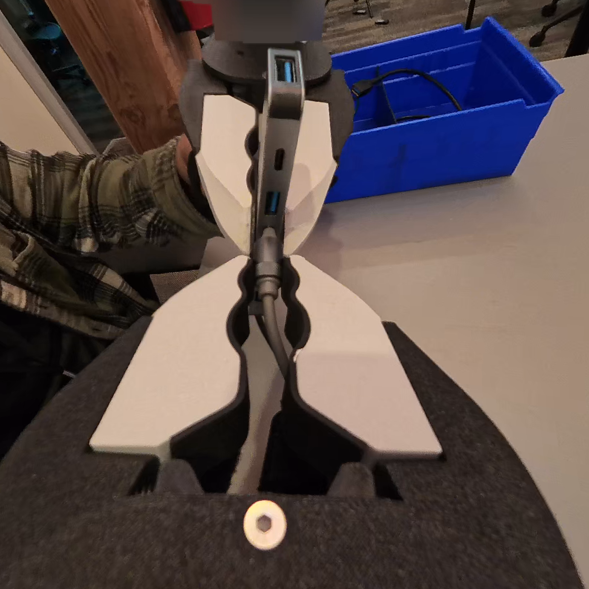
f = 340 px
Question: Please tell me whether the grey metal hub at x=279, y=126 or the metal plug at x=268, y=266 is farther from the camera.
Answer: The metal plug

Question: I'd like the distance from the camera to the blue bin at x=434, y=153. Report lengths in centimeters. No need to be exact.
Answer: 40 centimeters

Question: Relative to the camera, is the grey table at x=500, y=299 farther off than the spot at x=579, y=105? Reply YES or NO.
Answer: NO

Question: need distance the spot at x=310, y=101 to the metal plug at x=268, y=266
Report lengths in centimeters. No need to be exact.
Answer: 11 centimeters

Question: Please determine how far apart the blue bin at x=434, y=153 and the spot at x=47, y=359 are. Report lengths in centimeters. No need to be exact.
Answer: 49 centimeters

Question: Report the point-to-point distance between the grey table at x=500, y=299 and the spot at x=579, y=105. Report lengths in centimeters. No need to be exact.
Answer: 35 centimeters

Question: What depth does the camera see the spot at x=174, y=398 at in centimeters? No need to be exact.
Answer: 7 centimeters

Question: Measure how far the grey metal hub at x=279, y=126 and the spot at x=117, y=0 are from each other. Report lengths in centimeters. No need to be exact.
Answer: 66 centimeters

